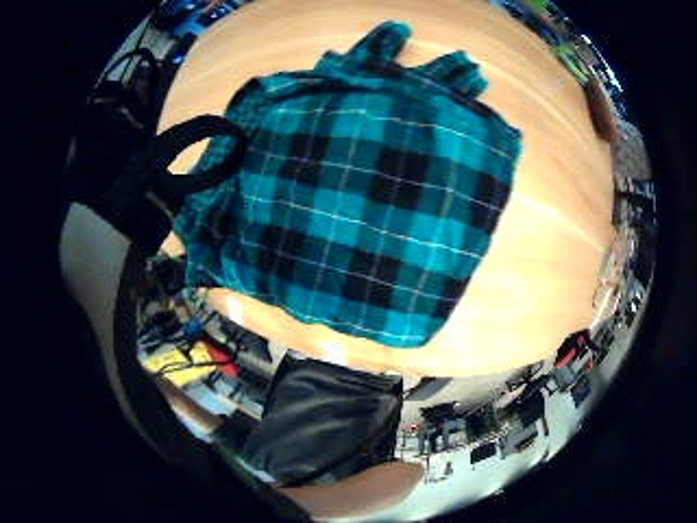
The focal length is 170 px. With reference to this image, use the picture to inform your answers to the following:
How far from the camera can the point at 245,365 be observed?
151.1 cm

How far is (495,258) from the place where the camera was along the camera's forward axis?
0.731ft

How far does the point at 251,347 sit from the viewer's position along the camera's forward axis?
1081mm

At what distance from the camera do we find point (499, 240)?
219 mm

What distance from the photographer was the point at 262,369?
4.913 ft
